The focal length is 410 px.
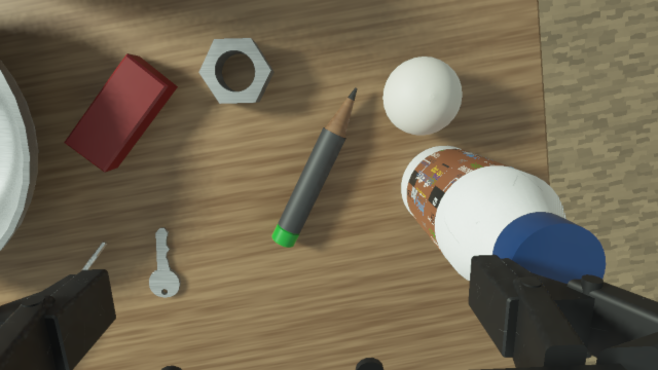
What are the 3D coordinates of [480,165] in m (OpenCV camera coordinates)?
(0.064, -0.008, 0.170)

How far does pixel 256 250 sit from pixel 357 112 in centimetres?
10.3

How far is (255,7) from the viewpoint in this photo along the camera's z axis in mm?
219

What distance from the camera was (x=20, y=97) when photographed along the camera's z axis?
191mm

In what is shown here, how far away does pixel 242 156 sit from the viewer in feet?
0.772

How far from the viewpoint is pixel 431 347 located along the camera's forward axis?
10.44 inches

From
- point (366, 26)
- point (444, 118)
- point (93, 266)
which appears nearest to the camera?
point (444, 118)

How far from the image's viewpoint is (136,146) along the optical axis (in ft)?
0.763

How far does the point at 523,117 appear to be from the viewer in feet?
0.770

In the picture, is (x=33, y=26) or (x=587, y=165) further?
(x=587, y=165)

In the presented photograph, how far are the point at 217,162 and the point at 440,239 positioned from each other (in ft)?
0.444

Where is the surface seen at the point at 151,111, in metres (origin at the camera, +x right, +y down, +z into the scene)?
(-0.094, -0.039, 0.216)

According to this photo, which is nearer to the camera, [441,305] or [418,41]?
[418,41]

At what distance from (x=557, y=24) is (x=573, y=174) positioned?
0.345m

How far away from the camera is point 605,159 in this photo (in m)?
0.959

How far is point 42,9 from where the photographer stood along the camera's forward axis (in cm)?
21.6

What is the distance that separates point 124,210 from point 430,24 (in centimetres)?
20.5
